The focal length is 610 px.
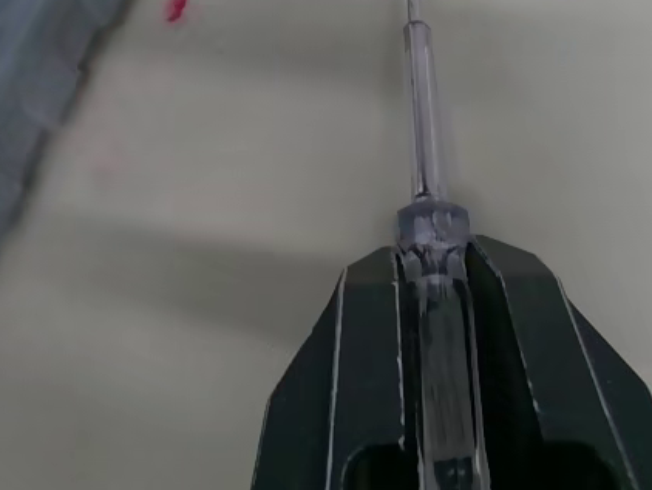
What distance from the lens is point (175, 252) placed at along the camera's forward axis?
117 millimetres

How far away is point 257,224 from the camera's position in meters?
0.115

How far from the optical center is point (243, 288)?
0.112 metres

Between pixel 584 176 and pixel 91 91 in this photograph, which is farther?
pixel 91 91

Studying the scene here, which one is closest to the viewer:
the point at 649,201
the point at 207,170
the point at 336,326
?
the point at 336,326

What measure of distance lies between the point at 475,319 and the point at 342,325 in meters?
0.023

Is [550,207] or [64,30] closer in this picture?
[550,207]

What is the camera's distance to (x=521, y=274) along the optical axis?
78mm

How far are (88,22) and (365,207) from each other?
0.246 ft

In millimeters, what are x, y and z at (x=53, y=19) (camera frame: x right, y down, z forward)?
(-56, -46, 127)

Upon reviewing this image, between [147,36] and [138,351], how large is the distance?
0.071m

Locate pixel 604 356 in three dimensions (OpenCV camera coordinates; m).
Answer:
(0.031, 0.012, 0.065)

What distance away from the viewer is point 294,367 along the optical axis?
0.070 metres

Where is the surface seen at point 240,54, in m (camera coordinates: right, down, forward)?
(-0.018, -0.041, 0.130)

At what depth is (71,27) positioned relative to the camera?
0.131 m

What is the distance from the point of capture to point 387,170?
0.371ft

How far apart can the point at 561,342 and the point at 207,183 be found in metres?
0.078

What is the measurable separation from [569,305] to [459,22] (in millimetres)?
72

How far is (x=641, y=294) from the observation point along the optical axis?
0.317 feet

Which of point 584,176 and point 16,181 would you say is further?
point 16,181

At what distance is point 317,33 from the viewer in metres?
0.128

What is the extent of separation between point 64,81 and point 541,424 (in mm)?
118

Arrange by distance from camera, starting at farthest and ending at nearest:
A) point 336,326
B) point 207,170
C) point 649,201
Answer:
point 207,170, point 649,201, point 336,326
